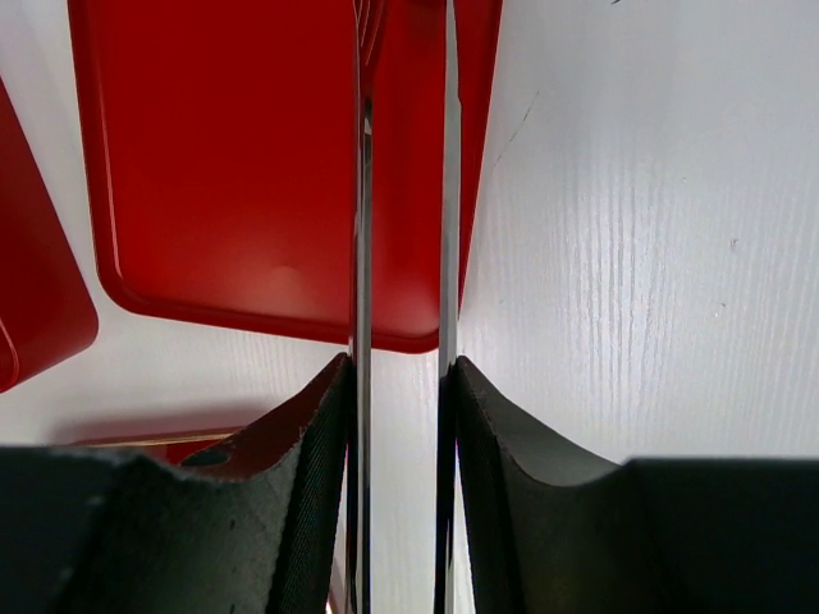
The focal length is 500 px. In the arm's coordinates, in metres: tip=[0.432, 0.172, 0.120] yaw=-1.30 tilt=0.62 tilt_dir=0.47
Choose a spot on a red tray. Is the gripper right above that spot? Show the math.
Red tray: pixel (218, 115)
Where the gripper would land: (433, 290)
Gap right in the picture: about -0.103 m
Gap up in the picture: about 0.082 m
Picture right, in the arm's axes = (cos(yaw), sin(yaw)) = (cos(-1.30), sin(-1.30)) = (0.267, -0.964)
Picture up, in the arm's axes = (-sin(yaw), cos(yaw)) = (0.964, 0.267)
Move = gap right * picture right + gap up * picture up = -0.103 * (0.267, -0.964) + 0.082 * (0.964, 0.267) = (0.052, 0.121) m
Target = tip + move = (0.432, 0.172) + (0.052, 0.121) = (0.484, 0.293) m
Distance to move = sqrt(0.052^2 + 0.121^2) = 0.132 m
Lined up (within 0.02 m)? 0.132 >= 0.02, so no
